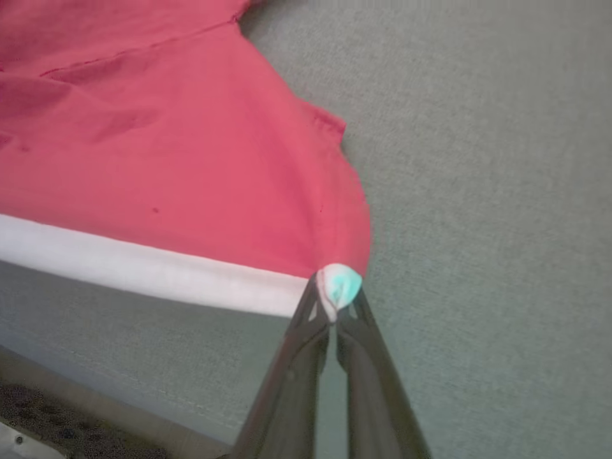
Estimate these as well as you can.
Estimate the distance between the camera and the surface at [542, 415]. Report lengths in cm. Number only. 17.3
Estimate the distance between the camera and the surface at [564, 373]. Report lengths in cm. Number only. 17.9
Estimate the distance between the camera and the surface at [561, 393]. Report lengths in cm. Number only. 17.6
